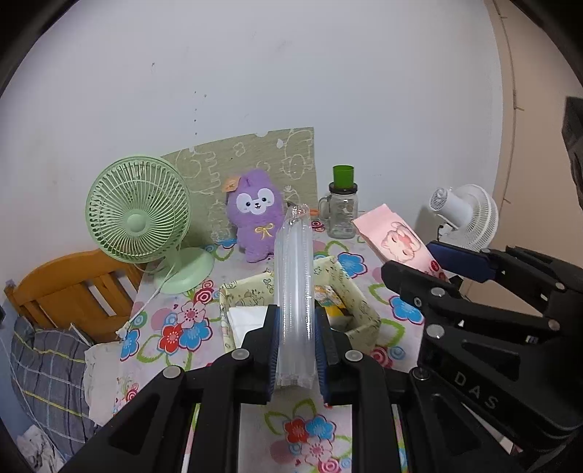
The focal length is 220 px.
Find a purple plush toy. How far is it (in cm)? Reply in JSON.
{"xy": [254, 215], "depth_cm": 51.4}
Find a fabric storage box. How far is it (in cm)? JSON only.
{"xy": [364, 309], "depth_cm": 29.1}
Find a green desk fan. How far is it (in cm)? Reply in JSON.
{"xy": [140, 222], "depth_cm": 32.0}
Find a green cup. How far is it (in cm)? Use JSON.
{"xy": [343, 176], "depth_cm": 50.3}
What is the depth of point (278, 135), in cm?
52.6
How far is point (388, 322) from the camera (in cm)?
36.6
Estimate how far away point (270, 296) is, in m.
0.37
